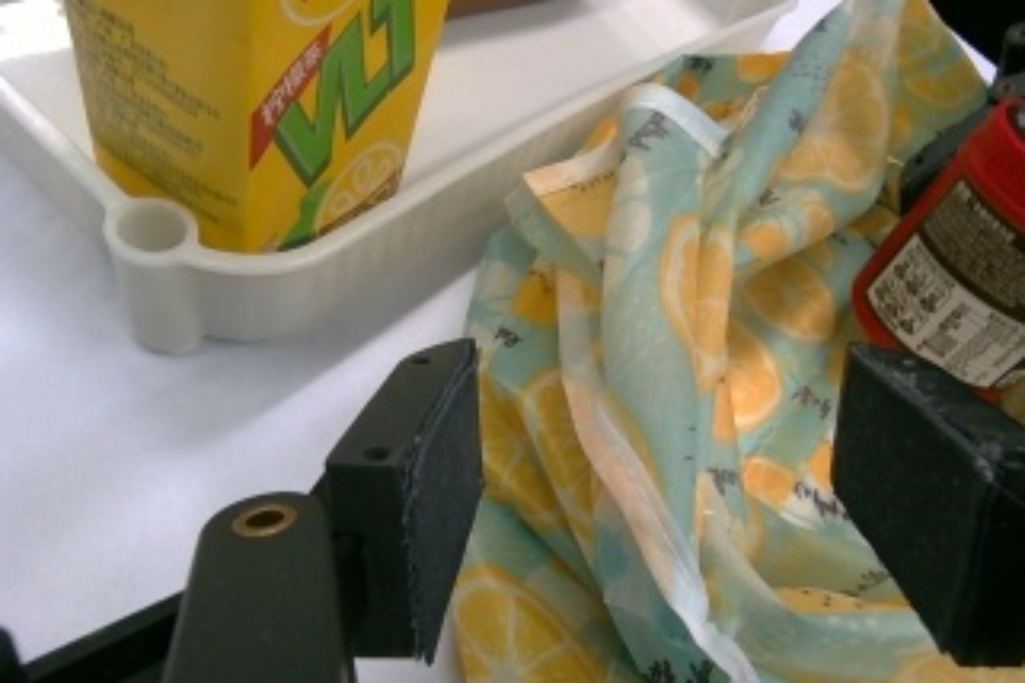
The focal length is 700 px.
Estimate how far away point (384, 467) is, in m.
0.071
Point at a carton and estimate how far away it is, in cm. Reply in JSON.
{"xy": [253, 94], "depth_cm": 11.9}
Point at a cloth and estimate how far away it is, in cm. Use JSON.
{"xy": [691, 630], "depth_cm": 11.0}
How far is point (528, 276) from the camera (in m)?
0.200
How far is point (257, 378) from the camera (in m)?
0.172
